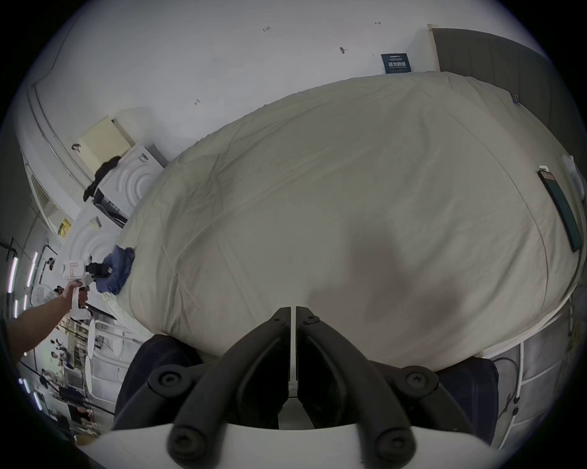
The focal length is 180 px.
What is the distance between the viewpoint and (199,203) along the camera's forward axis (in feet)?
1.162

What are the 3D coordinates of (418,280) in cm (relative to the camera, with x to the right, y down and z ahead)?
(11.6, 4.3, 13.2)

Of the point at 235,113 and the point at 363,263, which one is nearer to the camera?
the point at 363,263

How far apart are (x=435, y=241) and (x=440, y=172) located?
110 mm

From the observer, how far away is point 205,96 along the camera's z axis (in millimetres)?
835

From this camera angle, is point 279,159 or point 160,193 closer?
point 279,159

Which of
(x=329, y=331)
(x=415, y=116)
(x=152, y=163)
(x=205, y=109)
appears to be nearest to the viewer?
(x=329, y=331)

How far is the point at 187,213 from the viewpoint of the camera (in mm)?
356

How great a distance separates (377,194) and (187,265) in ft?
1.011

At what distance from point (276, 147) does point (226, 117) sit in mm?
976

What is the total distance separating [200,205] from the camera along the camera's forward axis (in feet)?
1.136

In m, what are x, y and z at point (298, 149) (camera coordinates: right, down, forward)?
(0.009, -0.164, 0.312)

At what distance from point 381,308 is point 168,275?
1.133 feet

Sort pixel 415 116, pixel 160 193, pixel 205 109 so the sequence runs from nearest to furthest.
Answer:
pixel 415 116
pixel 160 193
pixel 205 109

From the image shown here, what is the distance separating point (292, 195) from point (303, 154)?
0.103 meters

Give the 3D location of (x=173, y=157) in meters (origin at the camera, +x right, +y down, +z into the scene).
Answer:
(-1.072, -0.692, 1.233)

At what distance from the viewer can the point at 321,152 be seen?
27.8cm

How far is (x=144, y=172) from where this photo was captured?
3.241 feet

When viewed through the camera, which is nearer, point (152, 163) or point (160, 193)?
point (160, 193)

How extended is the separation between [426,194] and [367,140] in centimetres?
14.8

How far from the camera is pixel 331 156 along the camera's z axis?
0.262 metres

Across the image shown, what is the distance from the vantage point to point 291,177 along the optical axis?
27.0 cm

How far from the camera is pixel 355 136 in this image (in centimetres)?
27.3
